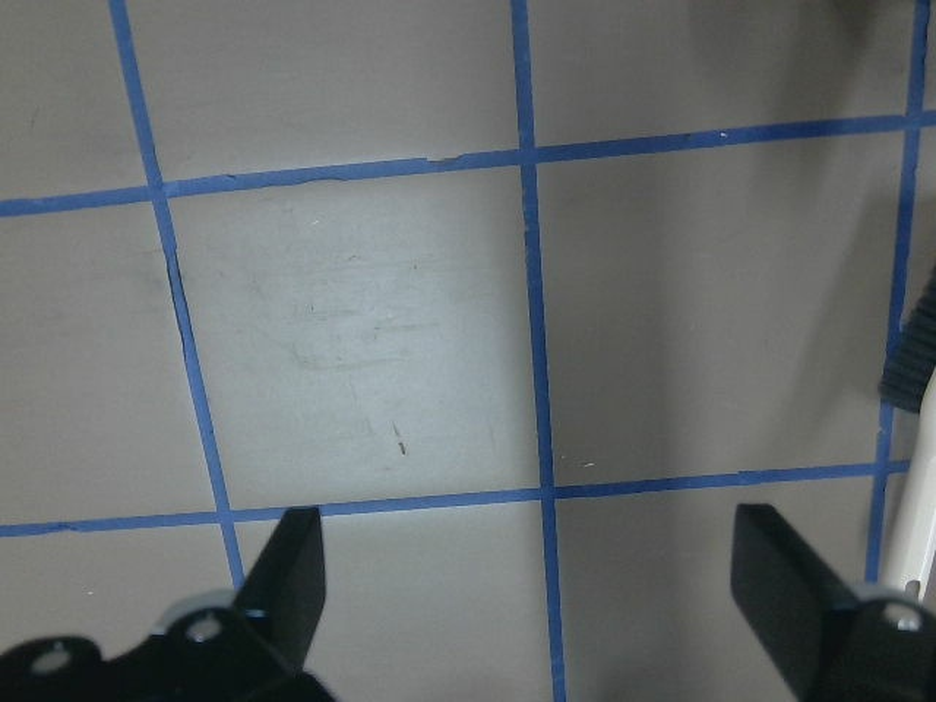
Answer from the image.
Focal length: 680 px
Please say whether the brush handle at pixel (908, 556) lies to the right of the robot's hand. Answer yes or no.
Yes.
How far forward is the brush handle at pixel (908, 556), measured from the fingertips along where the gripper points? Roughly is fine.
Roughly 30 cm.
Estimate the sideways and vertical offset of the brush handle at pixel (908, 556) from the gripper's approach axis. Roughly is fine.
Right: 28 cm, then down: 17 cm.
